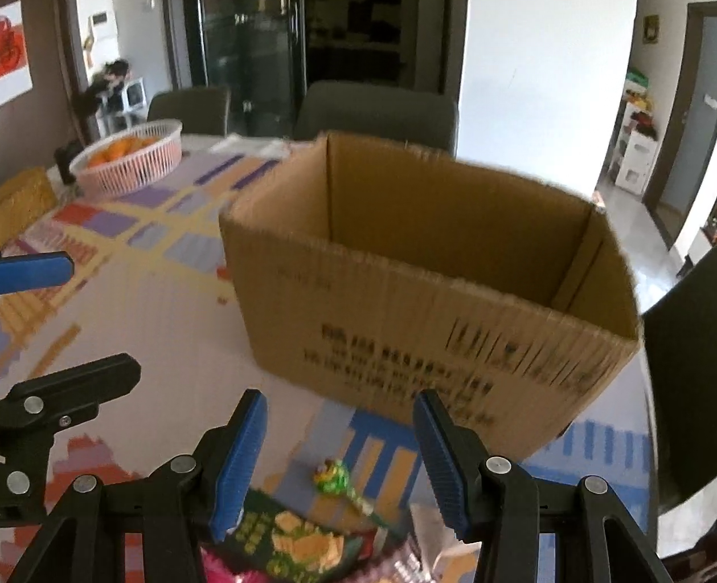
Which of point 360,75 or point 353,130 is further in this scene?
point 360,75

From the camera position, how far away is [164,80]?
156.5 centimetres

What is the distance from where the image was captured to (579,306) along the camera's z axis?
0.739ft

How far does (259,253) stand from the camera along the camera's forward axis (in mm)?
183

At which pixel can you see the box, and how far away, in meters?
(426, 321), 0.164 meters

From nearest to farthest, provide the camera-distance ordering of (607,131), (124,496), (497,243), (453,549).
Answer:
(124,496), (453,549), (497,243), (607,131)

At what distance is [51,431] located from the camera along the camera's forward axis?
2.92 inches

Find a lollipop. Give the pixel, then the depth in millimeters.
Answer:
(332, 477), 203 millimeters

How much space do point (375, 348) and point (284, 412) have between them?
0.11 metres

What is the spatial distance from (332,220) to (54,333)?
355 millimetres

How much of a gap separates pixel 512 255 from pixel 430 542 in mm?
229

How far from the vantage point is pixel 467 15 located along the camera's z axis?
2.986 ft

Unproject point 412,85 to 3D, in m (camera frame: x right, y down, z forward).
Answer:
(0.258, -0.953, 1.413)

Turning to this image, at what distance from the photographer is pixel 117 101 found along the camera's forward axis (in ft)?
5.03

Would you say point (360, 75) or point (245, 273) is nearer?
point (245, 273)

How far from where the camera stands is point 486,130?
1183mm

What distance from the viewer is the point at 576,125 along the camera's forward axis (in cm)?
101.0

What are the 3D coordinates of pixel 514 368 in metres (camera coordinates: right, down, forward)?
(0.078, 0.038, 0.160)

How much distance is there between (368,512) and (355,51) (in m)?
3.61

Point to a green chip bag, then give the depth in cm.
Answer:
(304, 546), 16.2 cm
